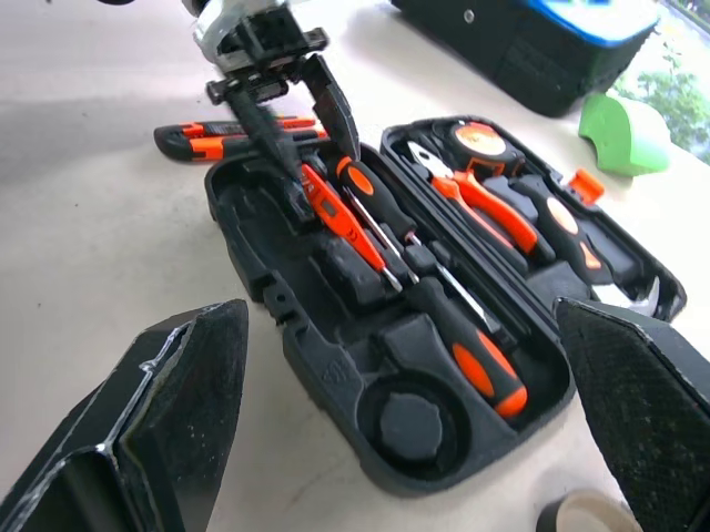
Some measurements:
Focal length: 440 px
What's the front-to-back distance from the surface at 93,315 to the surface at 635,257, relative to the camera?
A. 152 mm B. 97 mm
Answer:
B
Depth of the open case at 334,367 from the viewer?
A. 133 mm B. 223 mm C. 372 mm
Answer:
B
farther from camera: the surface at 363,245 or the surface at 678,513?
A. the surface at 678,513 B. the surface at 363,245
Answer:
B
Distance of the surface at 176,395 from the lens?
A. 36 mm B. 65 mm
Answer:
B
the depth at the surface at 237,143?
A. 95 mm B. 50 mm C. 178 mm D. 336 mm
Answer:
D
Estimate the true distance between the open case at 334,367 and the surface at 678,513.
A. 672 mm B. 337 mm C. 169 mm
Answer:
C
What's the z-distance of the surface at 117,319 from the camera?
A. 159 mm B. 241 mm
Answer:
B
